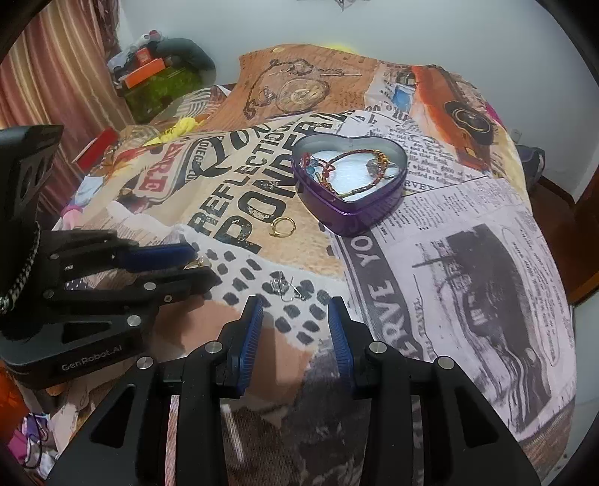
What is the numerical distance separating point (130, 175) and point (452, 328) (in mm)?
413

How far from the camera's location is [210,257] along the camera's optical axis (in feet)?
0.531

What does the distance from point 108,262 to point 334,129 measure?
26.0 centimetres

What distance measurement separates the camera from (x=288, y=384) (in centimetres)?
10.0

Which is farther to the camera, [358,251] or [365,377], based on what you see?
[358,251]

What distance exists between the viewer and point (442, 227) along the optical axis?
0.518 feet

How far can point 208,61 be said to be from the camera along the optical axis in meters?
1.154

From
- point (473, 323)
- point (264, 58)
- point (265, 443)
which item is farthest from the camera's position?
point (264, 58)

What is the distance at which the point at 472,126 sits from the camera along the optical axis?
0.367 m

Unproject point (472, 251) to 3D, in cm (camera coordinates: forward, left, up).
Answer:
(13.9, -14.0, -0.4)

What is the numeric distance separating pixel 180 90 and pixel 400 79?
142.0 centimetres

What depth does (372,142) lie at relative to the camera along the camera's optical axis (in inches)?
7.51

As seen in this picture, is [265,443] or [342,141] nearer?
[265,443]

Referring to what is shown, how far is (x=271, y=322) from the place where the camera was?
0.432ft

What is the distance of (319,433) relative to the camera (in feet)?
0.255

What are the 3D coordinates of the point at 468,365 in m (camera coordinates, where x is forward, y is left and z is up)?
(0.095, -0.106, -0.071)

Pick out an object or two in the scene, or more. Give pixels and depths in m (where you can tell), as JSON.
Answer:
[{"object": "plain gold ring", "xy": [283, 226]}, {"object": "purple heart-shaped tin", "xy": [348, 213], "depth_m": 0.153}, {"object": "bedspread", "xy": [468, 262], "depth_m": 0.136}]

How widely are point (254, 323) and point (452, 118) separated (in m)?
0.605
